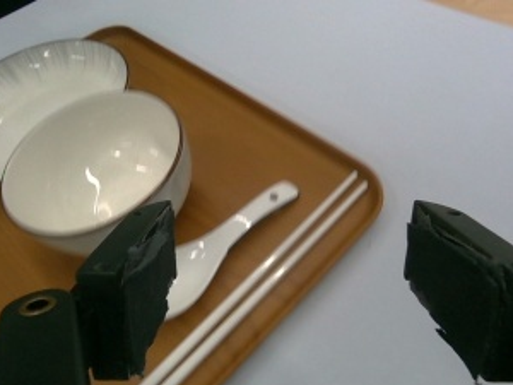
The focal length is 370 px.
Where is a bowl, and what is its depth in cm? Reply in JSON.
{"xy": [100, 161], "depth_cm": 26.1}
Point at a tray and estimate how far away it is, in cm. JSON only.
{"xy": [253, 149], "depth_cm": 29.8}
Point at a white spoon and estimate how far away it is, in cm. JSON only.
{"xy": [200, 254], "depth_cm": 23.8}
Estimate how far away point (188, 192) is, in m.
0.282
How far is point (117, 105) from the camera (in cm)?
25.7
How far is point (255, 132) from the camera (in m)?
0.308
